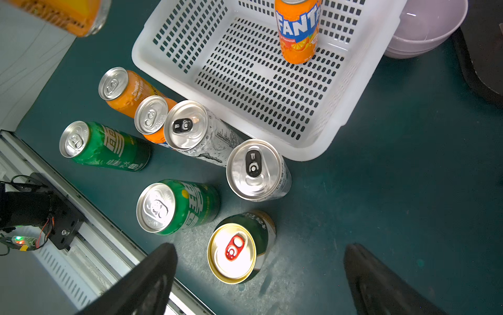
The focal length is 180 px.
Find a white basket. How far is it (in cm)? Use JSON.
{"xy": [207, 46], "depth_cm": 37.5}
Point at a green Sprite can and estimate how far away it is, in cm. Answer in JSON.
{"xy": [175, 205], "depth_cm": 21.0}
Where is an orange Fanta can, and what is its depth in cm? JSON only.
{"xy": [297, 13], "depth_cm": 23.7}
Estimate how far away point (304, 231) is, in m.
0.281
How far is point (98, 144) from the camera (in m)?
0.272
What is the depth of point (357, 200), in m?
0.275
